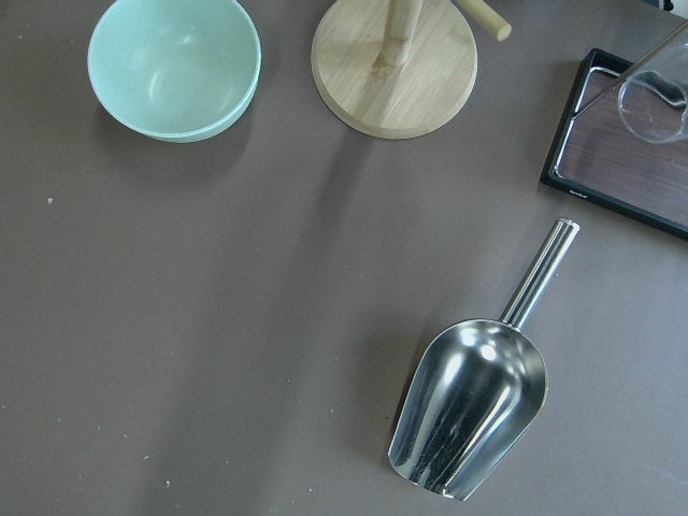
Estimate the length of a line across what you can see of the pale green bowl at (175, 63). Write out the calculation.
Physical size ≈ 13.0 cm
Edge pixels: (88, 70), (258, 70)
Apparent size = 258 − 88 = 170 px
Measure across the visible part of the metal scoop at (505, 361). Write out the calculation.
Physical size ≈ 8.2 cm
Edge pixels: (455, 324), (545, 390)
Apparent size = √((545 − 455)² + (390 − 324)²) = 112 px
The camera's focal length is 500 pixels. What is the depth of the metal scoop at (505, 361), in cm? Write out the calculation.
Depth = focal length × physical size ÷ apparent size = 500 × 8.2 ÷ 112 = 36.6 cm
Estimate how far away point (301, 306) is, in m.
0.419
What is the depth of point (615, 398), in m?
0.414
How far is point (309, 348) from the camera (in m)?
0.414
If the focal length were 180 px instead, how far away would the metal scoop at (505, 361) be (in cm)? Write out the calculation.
Depth = focal length × physical size ÷ apparent size = 180 × 8.2 ÷ 112 = 13.2 cm
